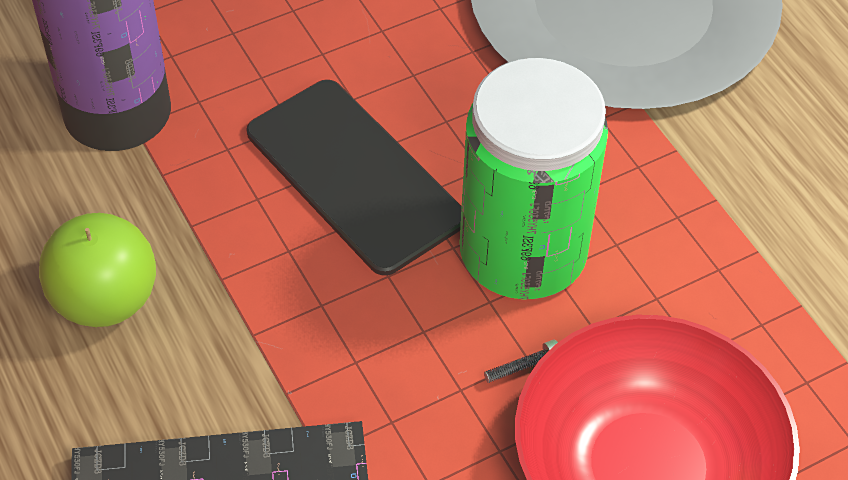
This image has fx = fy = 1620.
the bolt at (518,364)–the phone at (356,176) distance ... 183 millimeters
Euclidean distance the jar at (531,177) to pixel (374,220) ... 165 millimeters
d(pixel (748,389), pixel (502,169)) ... 204 millimeters
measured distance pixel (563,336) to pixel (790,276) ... 160 millimeters
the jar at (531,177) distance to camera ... 948 millimeters
